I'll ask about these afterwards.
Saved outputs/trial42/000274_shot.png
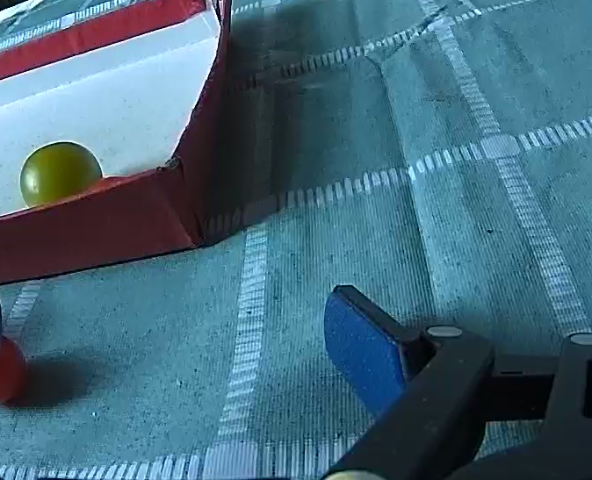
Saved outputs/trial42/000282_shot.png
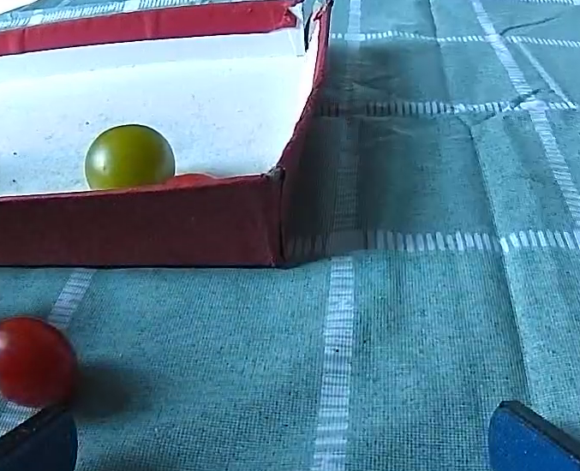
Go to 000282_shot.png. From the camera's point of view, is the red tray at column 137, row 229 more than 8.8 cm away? yes
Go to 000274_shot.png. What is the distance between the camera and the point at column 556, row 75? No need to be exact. approximately 24 cm
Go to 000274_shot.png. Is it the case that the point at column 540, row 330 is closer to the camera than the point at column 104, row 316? yes
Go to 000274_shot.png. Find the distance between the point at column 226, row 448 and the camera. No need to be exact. approximately 16 cm
